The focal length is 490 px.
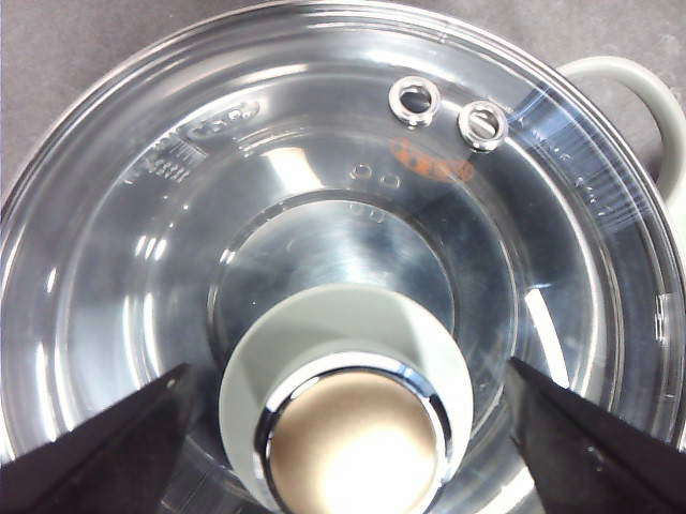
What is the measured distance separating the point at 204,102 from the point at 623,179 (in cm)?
14.9

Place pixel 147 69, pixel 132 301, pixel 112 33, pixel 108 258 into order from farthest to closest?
pixel 112 33, pixel 132 301, pixel 108 258, pixel 147 69

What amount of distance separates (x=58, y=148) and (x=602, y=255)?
0.192 metres

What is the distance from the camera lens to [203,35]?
0.154 metres

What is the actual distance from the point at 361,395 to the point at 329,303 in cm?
2.5

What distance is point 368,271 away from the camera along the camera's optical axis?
0.265m

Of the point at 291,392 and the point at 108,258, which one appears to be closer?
the point at 291,392

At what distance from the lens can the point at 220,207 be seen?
24.1 centimetres

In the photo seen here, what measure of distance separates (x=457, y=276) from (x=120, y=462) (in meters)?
0.204

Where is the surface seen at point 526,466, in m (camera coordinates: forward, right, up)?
(0.113, 0.039, -0.049)

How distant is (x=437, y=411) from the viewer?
0.113 m

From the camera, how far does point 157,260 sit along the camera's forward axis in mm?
228

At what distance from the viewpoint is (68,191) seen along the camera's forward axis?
16.3 cm

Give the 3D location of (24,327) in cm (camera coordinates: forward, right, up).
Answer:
(16.9, -11.5, -2.5)

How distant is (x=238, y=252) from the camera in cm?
26.0

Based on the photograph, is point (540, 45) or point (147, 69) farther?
point (540, 45)

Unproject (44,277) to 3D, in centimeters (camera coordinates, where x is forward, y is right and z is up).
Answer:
(17.1, -10.9, -0.8)

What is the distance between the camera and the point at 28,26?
0.286 m

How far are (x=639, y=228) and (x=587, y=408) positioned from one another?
0.334ft

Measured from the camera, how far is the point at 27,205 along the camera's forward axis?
157 millimetres

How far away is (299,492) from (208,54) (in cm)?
13.3

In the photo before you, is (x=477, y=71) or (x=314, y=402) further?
(x=477, y=71)

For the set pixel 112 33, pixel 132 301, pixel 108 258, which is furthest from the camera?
pixel 112 33
